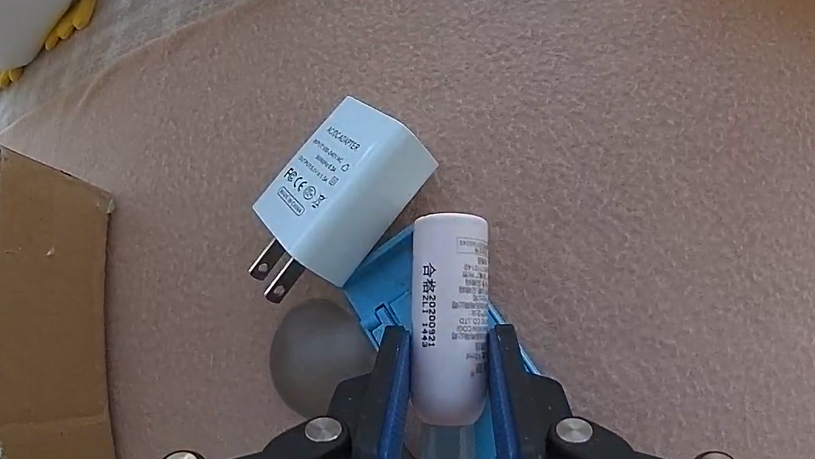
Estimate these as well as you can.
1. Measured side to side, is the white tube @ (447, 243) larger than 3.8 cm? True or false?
False.
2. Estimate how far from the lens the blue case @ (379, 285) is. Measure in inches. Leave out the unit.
5.6
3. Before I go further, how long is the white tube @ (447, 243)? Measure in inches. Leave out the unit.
2.0
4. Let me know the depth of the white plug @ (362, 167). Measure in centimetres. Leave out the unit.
12.3
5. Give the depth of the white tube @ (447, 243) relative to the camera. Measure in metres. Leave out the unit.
0.113
